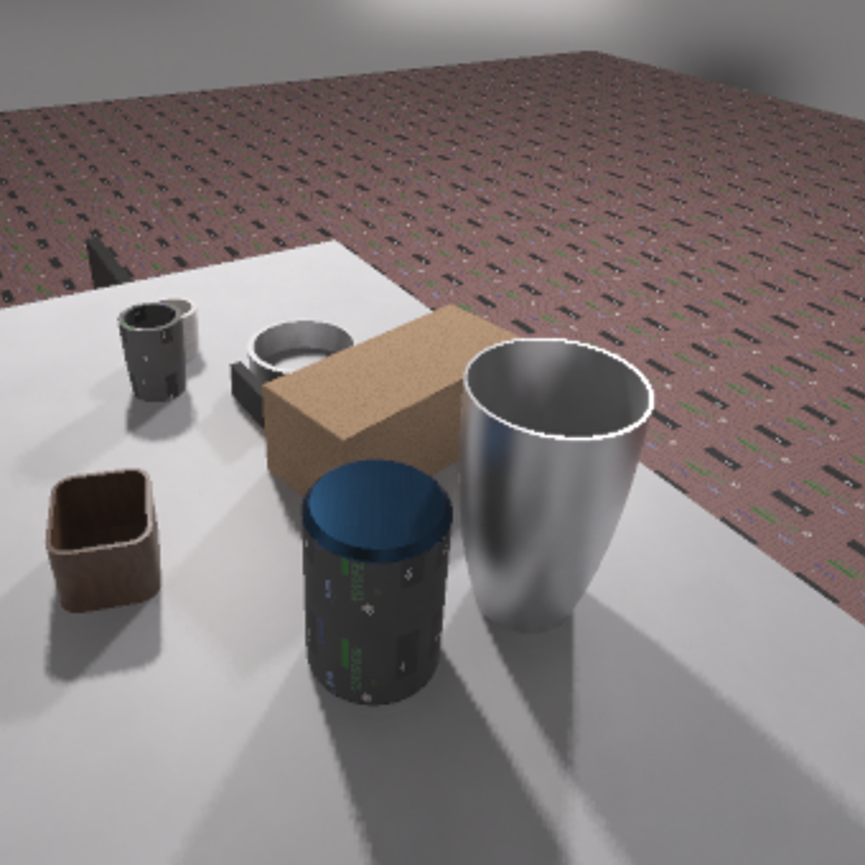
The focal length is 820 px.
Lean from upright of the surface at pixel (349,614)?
0°
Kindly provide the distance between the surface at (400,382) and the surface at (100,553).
22 centimeters
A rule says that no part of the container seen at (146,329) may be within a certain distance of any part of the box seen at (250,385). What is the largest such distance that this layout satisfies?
4 centimeters
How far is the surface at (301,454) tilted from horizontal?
90°
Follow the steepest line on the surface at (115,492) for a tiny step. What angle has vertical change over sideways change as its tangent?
90°
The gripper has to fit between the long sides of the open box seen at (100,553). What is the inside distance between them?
5 centimeters
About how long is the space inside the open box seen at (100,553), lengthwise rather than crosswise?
6 centimeters
